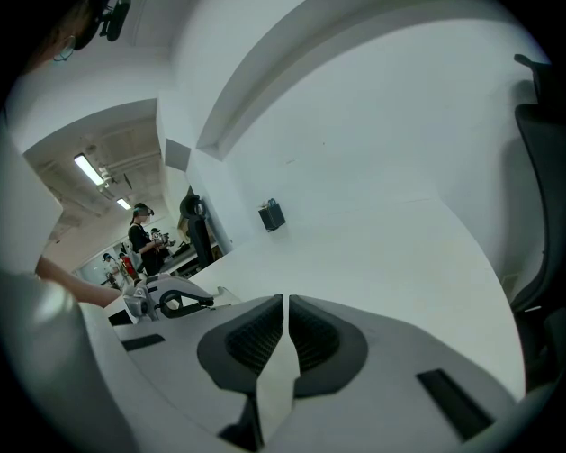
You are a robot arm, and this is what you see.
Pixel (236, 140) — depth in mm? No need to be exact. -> ~770 millimetres
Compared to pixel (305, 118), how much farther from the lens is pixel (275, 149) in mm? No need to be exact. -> ~154 millimetres
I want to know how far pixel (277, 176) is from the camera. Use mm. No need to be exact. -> ~688 millimetres
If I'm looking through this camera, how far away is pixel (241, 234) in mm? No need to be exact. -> ~1024 millimetres
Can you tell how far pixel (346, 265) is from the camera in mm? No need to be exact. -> ~250 millimetres
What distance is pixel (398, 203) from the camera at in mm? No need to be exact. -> ~389 millimetres
